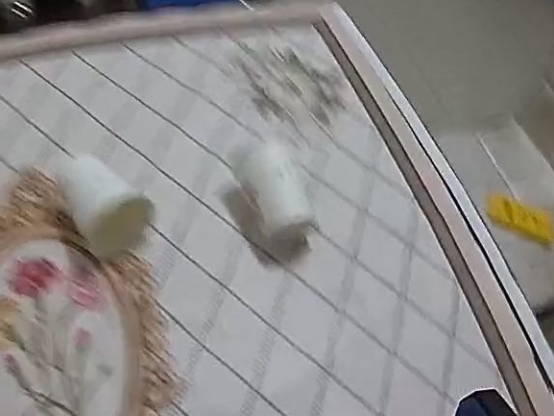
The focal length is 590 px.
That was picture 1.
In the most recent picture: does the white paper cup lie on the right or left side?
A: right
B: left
B

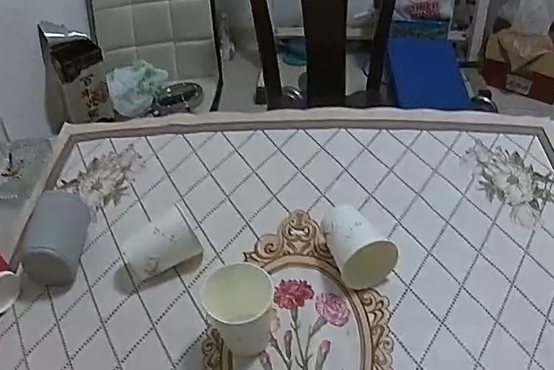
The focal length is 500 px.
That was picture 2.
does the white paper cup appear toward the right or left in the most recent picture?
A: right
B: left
A

